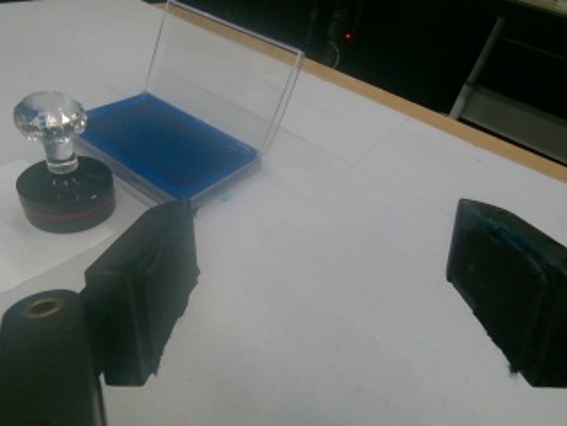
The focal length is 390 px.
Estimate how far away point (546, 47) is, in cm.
137.1
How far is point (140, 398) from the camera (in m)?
0.168
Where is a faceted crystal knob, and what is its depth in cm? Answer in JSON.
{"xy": [48, 114], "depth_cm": 20.0}
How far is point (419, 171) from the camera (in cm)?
36.2
